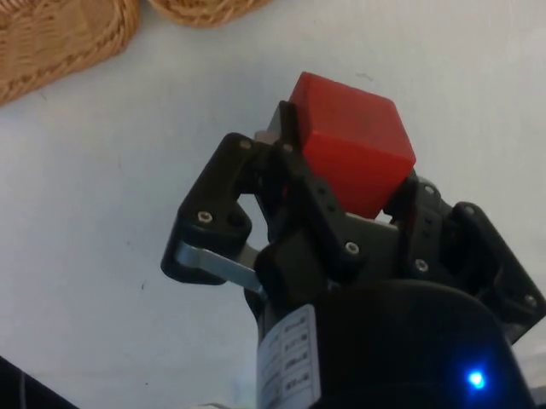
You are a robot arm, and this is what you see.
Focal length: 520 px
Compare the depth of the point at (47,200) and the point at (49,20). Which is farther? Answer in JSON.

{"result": "point at (47,200)"}

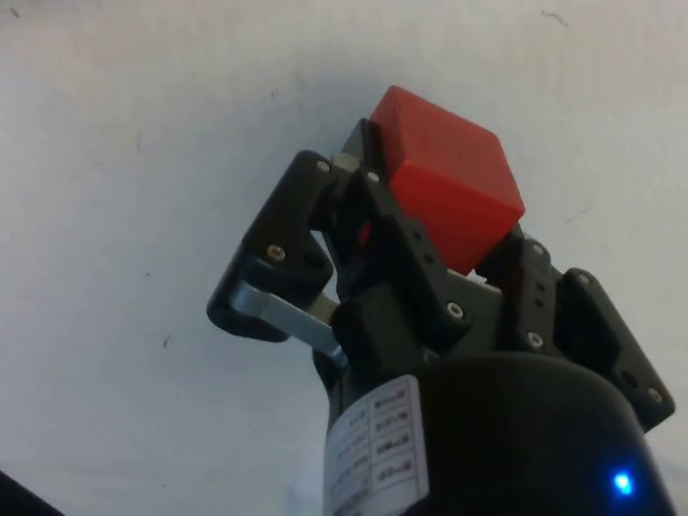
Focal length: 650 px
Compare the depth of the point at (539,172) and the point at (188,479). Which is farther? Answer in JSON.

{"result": "point at (188,479)"}

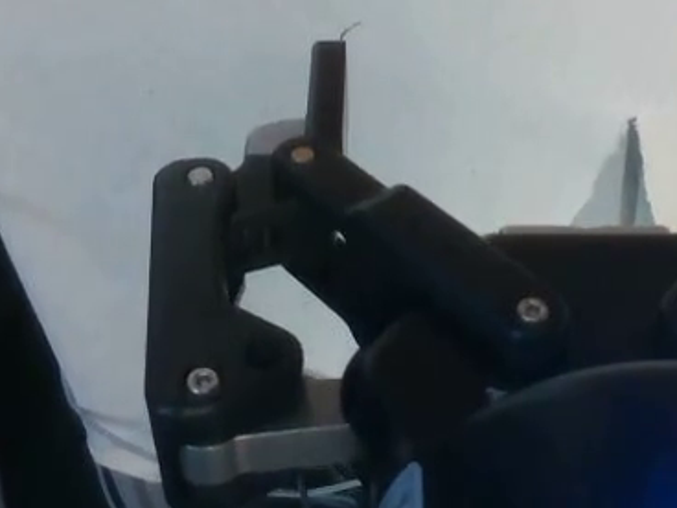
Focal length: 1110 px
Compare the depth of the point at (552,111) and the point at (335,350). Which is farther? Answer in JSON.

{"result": "point at (335,350)"}

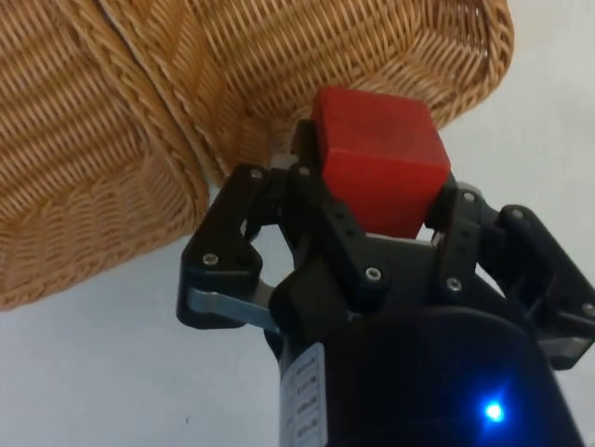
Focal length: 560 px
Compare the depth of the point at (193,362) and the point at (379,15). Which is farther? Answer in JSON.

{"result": "point at (193,362)"}

